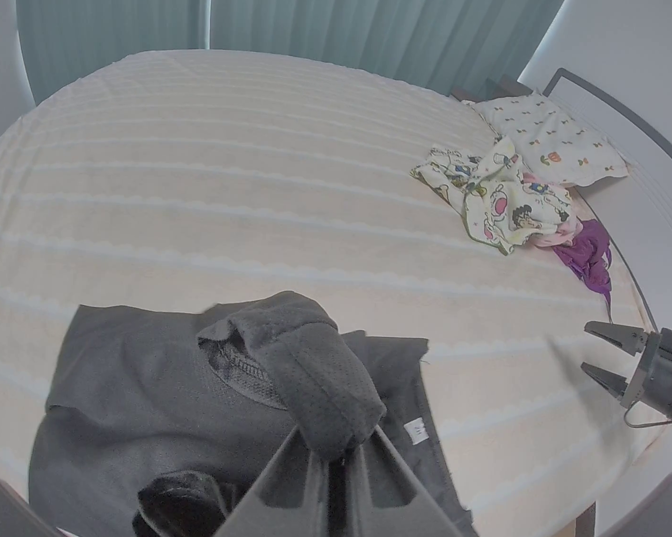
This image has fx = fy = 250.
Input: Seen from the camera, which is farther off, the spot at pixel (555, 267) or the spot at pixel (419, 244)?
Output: the spot at pixel (555, 267)
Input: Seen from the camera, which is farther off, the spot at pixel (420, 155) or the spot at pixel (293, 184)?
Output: the spot at pixel (420, 155)
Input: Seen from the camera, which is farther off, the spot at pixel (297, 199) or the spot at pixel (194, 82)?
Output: the spot at pixel (194, 82)
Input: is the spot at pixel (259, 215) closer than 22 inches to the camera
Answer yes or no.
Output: yes
